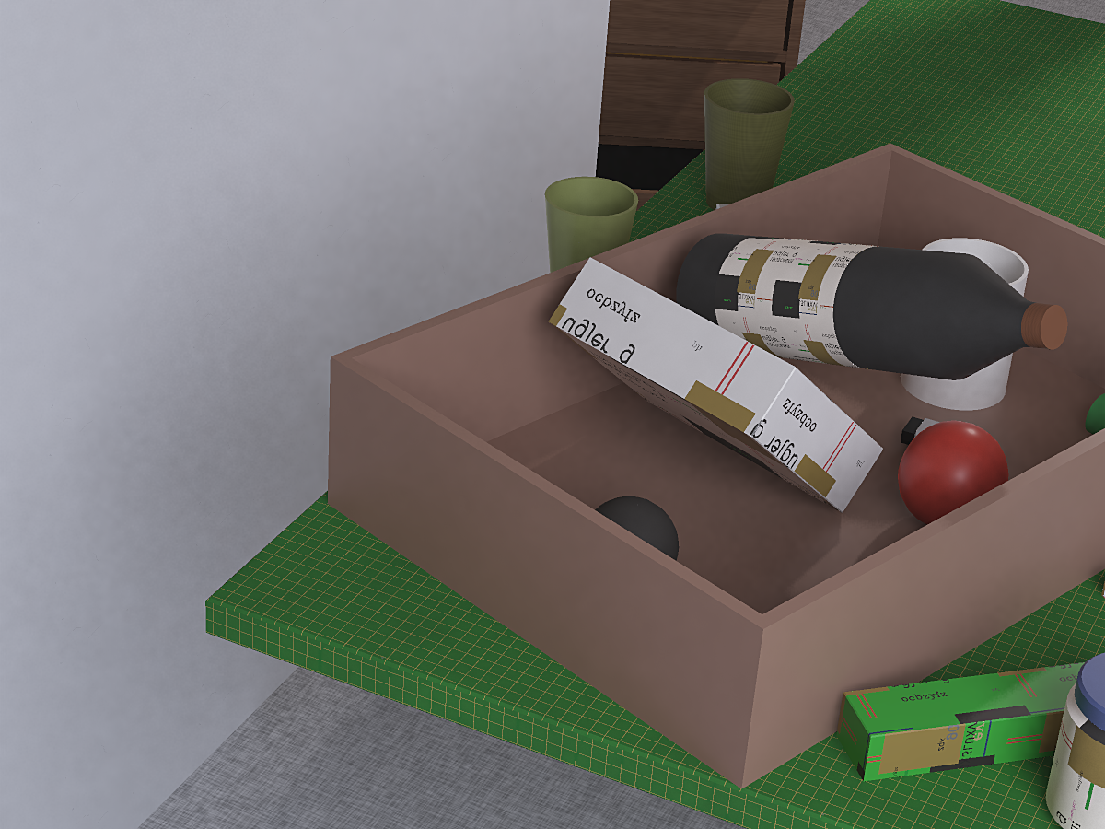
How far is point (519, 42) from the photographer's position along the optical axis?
8.745 feet

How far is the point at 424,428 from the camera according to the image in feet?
5.147

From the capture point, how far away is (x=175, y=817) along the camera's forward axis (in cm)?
236.9

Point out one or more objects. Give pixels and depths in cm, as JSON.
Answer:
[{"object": "cup", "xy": [587, 218], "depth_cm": 189.7}]

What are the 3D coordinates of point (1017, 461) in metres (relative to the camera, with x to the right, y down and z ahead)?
(0.350, 0.036, 1.789)

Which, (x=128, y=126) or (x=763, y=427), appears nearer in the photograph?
(x=763, y=427)

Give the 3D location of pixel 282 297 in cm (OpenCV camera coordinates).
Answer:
(-26.4, -11.4, 231.8)

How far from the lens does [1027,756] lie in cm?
148.5

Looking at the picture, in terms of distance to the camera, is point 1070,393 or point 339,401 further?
point 1070,393

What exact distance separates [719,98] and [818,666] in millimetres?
807

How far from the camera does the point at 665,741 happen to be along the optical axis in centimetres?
148.0

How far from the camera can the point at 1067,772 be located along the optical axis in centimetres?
140.9

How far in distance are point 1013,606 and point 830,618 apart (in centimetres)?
22.1

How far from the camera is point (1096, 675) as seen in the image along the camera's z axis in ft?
4.599

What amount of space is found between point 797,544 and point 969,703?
0.234m

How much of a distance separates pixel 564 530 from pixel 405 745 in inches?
41.19

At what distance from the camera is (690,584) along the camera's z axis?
55.88 inches

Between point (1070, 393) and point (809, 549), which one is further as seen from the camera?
point (1070, 393)
